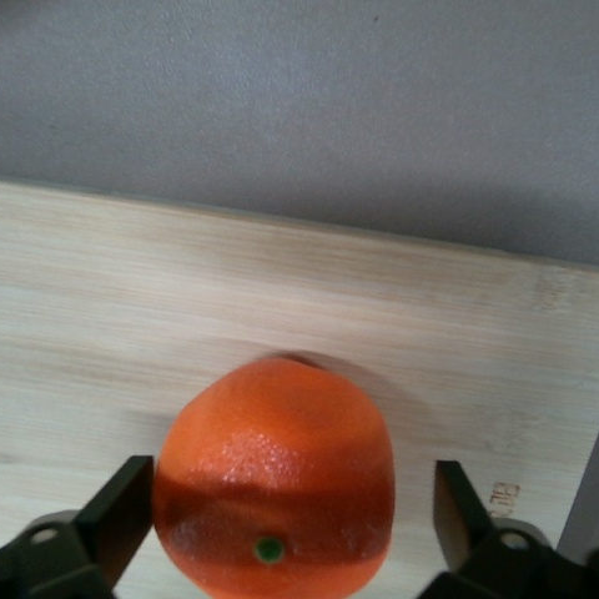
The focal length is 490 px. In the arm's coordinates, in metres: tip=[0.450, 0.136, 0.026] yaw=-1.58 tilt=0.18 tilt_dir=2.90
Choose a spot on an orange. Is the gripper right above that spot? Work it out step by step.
Orange: pixel (273, 478)
Spot straight below the gripper: (295, 487)
Offset right in the picture: about -0.001 m
Offset up in the picture: about 0.028 m
Picture right, in the arm's axes = (cos(yaw), sin(yaw)) = (cos(-1.58), sin(-1.58)) = (-0.009, -1.000)
Picture up, in the arm's axes = (-sin(yaw), cos(yaw)) = (1.000, -0.009)
Move = offset right * picture right + offset up * picture up = -0.001 * (-0.009, -1.000) + 0.028 * (1.000, -0.009) = (0.028, 0.001) m
Target = tip + move = (0.450, 0.136) + (0.028, 0.001) = (0.478, 0.137) m
Distance to move = sqrt(0.028^2 + 0.001^2) = 0.028 m
Lined up (within 0.02 m)? 0.028 >= 0.02, so no
